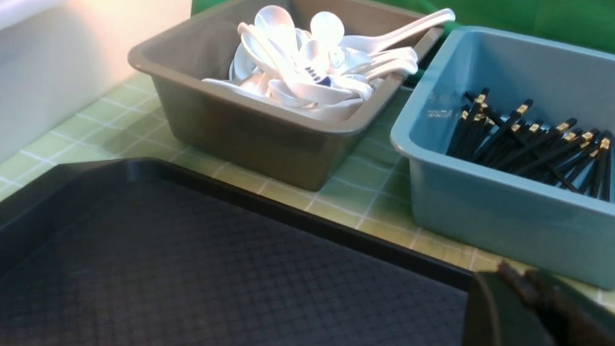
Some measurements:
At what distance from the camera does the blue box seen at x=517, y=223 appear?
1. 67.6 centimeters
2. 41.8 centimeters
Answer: 2. 41.8 centimeters
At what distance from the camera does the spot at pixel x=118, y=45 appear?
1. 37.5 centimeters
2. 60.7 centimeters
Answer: 2. 60.7 centimeters
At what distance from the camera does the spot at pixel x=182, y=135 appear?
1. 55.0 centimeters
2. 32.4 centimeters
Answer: 1. 55.0 centimeters
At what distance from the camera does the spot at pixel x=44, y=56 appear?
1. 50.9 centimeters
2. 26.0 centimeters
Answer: 1. 50.9 centimeters
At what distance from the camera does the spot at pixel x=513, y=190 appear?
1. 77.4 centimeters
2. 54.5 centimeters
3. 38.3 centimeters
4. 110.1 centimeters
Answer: 3. 38.3 centimeters
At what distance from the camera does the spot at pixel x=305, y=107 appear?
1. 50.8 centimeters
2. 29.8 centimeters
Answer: 1. 50.8 centimeters
